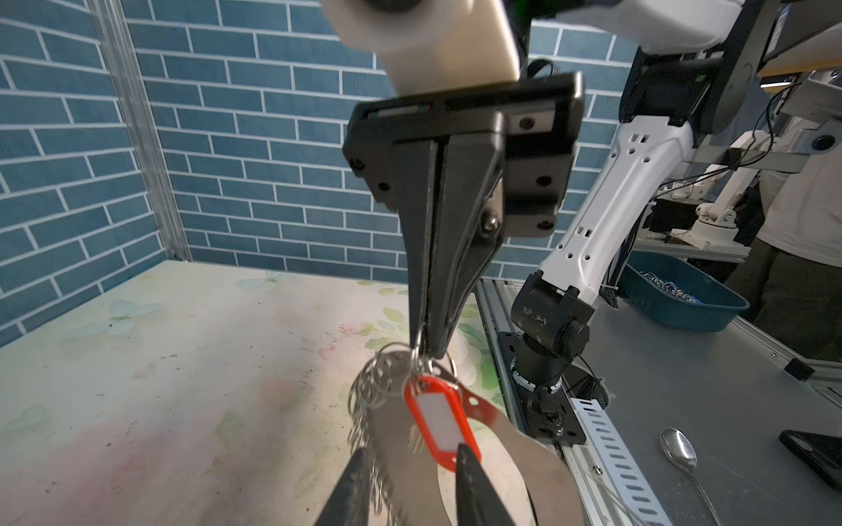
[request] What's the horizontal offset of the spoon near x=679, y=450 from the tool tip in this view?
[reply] 316 mm right
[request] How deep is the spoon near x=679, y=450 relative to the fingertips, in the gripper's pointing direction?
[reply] around 163 mm
